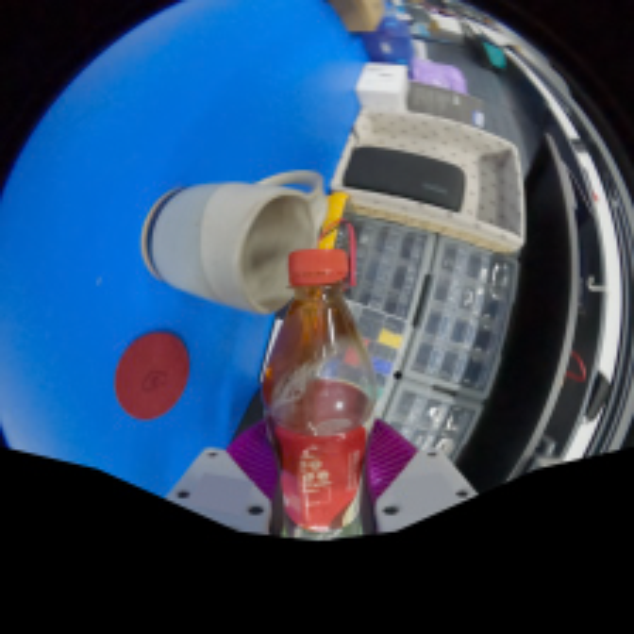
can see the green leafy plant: no
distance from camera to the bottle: 9.1 cm
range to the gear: not in this picture
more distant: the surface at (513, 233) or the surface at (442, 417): the surface at (442, 417)
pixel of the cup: (241, 233)
